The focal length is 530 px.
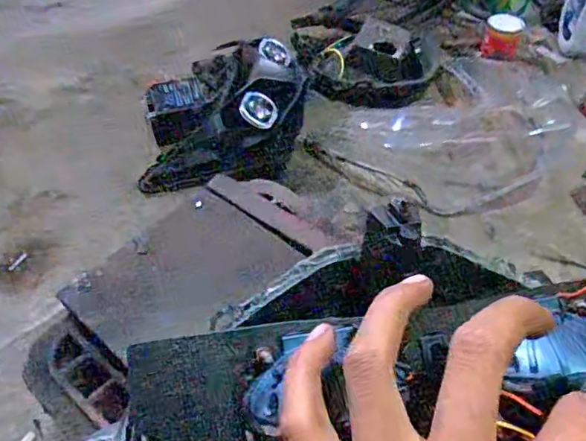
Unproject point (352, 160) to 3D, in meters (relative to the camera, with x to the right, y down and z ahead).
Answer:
(0.104, -0.104, 0.912)

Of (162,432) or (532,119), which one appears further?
(532,119)

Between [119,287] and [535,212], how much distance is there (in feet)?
2.221

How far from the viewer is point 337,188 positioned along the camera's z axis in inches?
35.07

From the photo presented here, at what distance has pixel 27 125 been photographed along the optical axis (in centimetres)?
107.7

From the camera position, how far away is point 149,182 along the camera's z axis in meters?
0.910

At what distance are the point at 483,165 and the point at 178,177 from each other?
52.8cm

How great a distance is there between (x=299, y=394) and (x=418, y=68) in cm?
89.6

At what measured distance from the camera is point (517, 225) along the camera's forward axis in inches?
31.75

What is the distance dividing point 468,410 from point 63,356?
0.327 m

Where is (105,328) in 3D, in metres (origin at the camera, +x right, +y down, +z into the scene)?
(-0.140, 0.081, 0.393)

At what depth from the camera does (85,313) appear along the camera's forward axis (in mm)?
396

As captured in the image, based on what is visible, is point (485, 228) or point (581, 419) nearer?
point (581, 419)

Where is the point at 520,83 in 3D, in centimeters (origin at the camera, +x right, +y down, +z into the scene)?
(41.3, -24.9, 95.4)

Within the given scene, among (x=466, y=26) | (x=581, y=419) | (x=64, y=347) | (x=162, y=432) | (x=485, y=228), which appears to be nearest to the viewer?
(x=581, y=419)

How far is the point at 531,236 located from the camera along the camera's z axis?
79.9 centimetres

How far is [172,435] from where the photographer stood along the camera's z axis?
266 mm

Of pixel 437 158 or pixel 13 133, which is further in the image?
pixel 13 133

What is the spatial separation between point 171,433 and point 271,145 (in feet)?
2.258

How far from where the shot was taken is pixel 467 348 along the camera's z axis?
0.172m

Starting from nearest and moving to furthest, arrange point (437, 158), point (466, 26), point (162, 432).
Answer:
point (162, 432) → point (437, 158) → point (466, 26)

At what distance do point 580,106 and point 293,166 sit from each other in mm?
549

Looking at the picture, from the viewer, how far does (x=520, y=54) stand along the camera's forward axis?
3.897 feet
